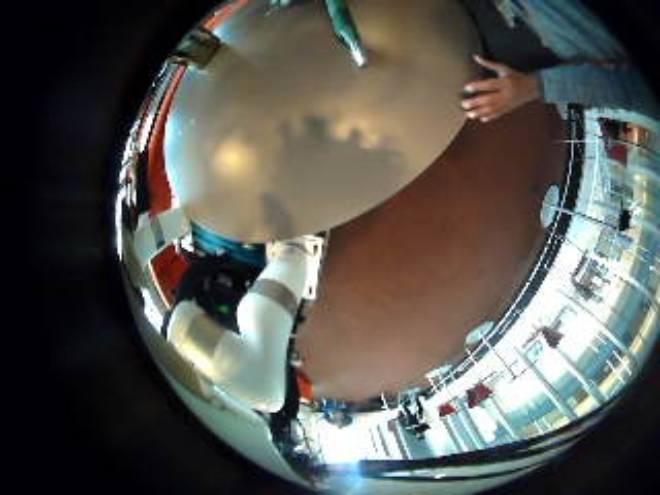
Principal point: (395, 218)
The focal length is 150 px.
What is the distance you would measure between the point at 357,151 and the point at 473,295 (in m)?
2.089

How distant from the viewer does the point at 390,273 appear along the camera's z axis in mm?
1289

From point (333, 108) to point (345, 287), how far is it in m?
1.331

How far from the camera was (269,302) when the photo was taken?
170 mm

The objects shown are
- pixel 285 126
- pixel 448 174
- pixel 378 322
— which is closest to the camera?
pixel 285 126

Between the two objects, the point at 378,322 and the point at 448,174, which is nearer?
the point at 448,174

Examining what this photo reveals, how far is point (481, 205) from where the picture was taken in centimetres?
130.1

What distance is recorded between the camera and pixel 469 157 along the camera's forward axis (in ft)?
3.694

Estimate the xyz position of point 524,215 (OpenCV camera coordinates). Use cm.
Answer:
(155.7, -2.8, 152.7)

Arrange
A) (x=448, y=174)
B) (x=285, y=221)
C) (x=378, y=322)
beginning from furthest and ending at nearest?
(x=378, y=322) → (x=448, y=174) → (x=285, y=221)

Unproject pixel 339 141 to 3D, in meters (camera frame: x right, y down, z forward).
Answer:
(-0.088, -0.120, 0.219)

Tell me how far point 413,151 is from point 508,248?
196.5 centimetres

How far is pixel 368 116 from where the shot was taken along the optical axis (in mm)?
217

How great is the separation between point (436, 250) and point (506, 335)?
2459mm

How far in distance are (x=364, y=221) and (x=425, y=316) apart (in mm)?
1326

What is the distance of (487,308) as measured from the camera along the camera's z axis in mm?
1896

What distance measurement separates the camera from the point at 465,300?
5.459 feet

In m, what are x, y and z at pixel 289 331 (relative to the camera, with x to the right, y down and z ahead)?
(-0.163, 0.174, 0.172)

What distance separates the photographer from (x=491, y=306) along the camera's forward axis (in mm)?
1918

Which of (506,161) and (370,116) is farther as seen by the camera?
(506,161)

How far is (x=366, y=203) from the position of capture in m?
0.257

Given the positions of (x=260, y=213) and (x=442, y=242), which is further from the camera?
(x=442, y=242)

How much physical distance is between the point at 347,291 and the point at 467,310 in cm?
157.0
